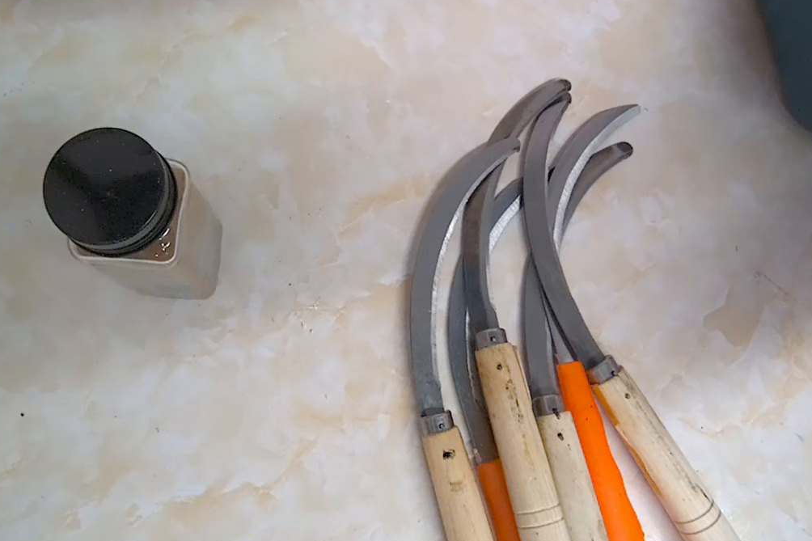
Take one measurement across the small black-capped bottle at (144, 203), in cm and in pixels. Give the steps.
Physical size ≈ 4.7 cm
Edges: (107, 271), (169, 159)
Apparent size = √((169 - 107)² + (271 - 159)²) = 128 px
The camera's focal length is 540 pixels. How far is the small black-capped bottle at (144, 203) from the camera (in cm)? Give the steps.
Distance from the camera = focal length × physical size / apparent size = 540 × 4.7 / 128 = 19.8 cm
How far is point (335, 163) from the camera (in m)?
0.314
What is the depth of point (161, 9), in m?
0.319
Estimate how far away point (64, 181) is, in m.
0.190
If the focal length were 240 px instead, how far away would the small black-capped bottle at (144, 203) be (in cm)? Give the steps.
Distance from the camera = focal length × physical size / apparent size = 240 × 4.7 / 128 = 8.8 cm
